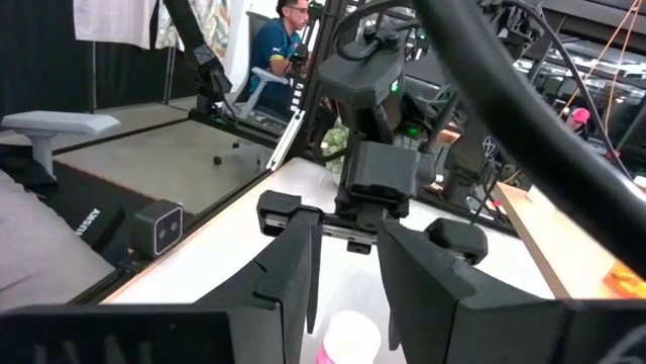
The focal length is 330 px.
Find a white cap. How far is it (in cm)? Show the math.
Position in the image: (353, 337)
Endpoints: (325, 337), (380, 337)
Span in the image = 380 - 325 = 55 px
Real span ~ 4.3 cm
Distance = focal length * real span / span in the image = 330 * 4.3 / 55 = 25.8 cm
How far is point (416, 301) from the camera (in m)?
0.08
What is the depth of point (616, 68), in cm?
368.3
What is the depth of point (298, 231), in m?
0.09
